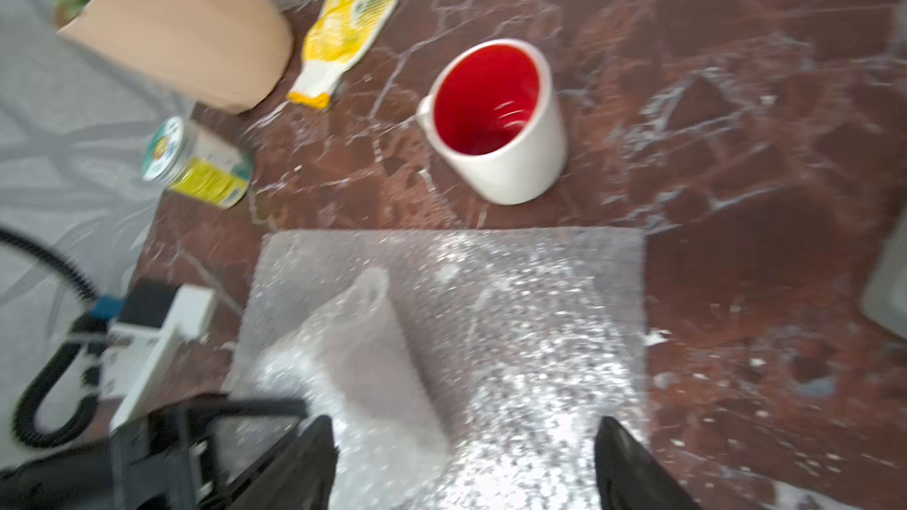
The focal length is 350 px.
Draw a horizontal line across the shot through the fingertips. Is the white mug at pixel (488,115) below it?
No.
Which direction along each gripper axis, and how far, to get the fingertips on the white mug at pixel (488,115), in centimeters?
Move the gripper 1.9cm right, 4.3cm up and 22.7cm forward.
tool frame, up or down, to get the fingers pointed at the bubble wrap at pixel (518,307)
The gripper should go down.
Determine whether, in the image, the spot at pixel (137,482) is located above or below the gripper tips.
In the image, the spot at pixel (137,482) is below the gripper tips.
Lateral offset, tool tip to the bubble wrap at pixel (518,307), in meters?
0.042m right, approximately.
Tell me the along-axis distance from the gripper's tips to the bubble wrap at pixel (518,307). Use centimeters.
Close to 14.8cm.
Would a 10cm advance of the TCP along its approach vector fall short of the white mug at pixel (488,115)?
yes
